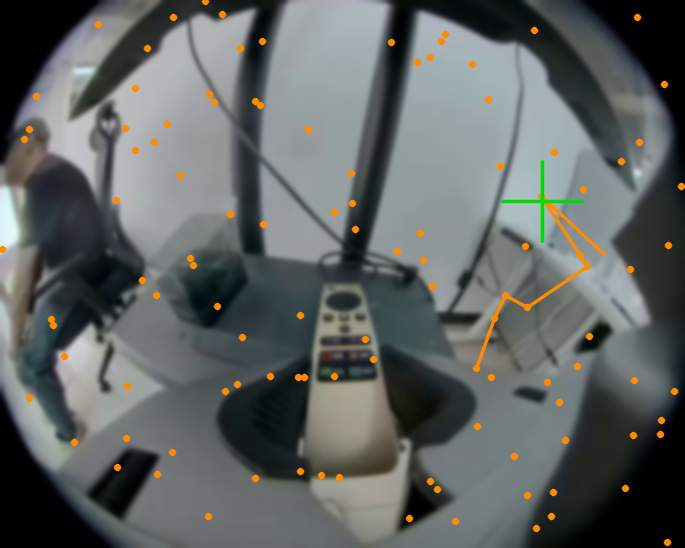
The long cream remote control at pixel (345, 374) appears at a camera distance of 82 mm.
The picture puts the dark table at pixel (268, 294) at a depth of 211 mm.
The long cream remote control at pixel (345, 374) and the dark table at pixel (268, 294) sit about 168 mm from each other.
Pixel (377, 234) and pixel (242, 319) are 575 mm apart.
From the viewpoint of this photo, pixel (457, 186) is 496 mm away.
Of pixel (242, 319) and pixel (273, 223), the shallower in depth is pixel (242, 319).
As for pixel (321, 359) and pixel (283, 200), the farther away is pixel (283, 200).
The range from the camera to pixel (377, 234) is 642 mm.
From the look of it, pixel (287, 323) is 180 mm from the camera.
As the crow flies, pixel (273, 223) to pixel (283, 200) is 106 mm.
